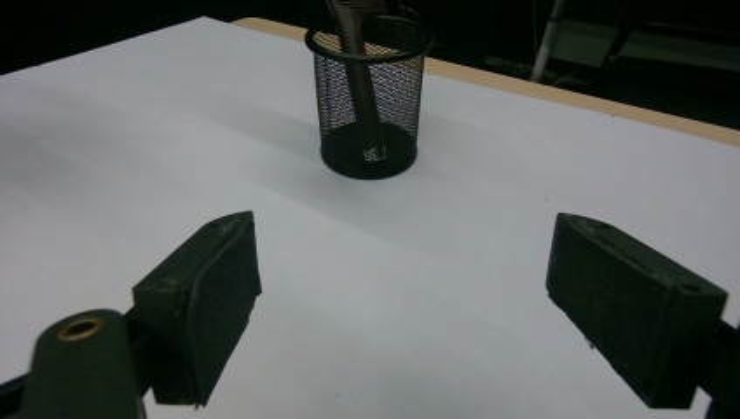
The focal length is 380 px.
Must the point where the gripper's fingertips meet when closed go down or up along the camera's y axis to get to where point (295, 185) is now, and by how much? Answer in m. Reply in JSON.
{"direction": "up", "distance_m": 0.024}

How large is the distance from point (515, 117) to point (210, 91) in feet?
1.056

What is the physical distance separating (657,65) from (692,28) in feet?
1.067

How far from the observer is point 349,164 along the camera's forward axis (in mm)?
294

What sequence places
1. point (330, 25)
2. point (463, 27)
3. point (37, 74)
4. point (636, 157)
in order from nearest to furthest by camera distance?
point (330, 25) → point (636, 157) → point (37, 74) → point (463, 27)

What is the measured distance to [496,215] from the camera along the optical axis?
0.270 meters

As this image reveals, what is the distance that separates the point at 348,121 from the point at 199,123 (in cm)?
17.6

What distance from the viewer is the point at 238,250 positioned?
0.083 meters

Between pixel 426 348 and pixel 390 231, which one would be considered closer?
pixel 426 348

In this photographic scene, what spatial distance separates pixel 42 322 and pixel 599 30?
68.06 inches

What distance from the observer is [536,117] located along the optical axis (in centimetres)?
37.2

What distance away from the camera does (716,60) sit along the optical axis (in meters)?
1.188

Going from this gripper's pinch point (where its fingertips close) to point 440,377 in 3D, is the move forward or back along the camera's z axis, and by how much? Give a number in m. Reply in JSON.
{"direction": "forward", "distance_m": 0.073}

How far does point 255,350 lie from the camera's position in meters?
0.195

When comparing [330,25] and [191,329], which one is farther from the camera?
[330,25]

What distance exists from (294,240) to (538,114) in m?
0.278

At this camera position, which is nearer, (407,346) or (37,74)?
(407,346)

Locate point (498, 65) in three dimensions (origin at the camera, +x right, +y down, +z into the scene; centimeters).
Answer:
(66.1, -73.5, 193.6)

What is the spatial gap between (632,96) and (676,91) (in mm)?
122

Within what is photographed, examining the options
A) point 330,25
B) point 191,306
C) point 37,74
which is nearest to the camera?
point 191,306

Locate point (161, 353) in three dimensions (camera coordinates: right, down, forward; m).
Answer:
(-0.035, 0.025, 0.064)

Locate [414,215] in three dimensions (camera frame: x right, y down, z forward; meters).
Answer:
(0.032, 0.005, 0.270)

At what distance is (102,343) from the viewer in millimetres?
55

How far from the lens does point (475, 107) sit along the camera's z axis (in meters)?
0.389

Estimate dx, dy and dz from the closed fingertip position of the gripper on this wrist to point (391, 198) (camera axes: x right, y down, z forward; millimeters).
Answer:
(8, -15, 172)

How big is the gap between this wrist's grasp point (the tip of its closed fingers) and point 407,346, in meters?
0.108

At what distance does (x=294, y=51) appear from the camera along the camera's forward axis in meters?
0.499
